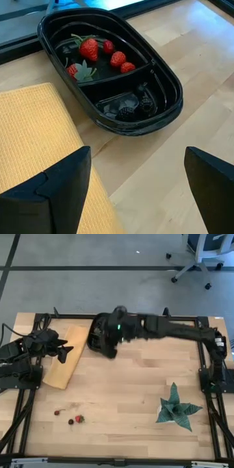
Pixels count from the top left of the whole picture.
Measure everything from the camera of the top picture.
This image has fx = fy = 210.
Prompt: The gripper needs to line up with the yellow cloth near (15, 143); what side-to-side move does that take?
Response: left 4.4 inches

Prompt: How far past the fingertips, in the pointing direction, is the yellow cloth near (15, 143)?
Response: 3.7 inches

